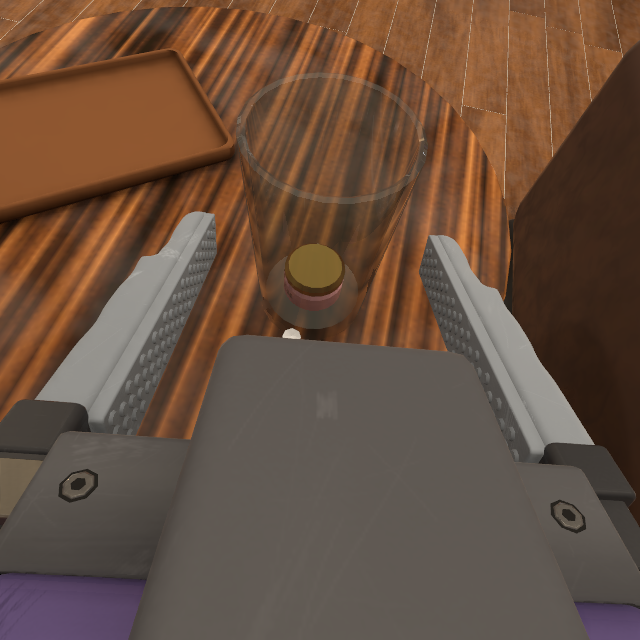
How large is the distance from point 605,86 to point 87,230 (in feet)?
1.895

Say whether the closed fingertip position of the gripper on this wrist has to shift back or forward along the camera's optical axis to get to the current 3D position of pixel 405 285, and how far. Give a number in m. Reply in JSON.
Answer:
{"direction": "forward", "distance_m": 0.089}

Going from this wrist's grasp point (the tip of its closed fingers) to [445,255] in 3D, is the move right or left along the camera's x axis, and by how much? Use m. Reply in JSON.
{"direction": "right", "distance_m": 0.044}

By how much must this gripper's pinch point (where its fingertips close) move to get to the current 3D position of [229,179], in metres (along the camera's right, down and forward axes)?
(-0.061, -0.064, 0.117)

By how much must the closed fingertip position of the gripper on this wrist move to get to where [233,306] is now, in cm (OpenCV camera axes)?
(-4.9, 2.2, 7.2)

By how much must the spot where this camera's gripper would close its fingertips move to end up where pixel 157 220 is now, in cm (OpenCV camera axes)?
(-10.1, -3.2, 9.6)

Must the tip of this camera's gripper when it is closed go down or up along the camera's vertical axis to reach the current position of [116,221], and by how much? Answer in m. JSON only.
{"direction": "up", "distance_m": 0.030}

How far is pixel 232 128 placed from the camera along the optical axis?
30.7 cm

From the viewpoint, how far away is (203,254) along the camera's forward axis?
144mm

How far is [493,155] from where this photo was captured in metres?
1.263

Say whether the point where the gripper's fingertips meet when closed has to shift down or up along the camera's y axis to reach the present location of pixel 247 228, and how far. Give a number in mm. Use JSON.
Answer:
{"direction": "up", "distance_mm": 27}

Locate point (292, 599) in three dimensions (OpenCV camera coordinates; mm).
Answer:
(-2, 19, 28)

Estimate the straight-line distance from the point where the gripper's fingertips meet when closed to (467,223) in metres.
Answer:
0.157

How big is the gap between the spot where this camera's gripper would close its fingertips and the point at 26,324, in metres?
0.167

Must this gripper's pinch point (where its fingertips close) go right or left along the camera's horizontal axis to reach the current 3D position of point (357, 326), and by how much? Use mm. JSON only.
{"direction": "right", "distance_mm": 21}

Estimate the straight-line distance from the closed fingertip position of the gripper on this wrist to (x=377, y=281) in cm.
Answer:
9.5

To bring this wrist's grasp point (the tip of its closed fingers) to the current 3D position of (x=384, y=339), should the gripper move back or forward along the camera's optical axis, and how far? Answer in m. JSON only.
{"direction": "forward", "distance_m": 0.071}

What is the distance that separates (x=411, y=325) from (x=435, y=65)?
5.042 feet

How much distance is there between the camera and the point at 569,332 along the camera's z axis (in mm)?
445

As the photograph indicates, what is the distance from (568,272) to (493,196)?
0.241 metres
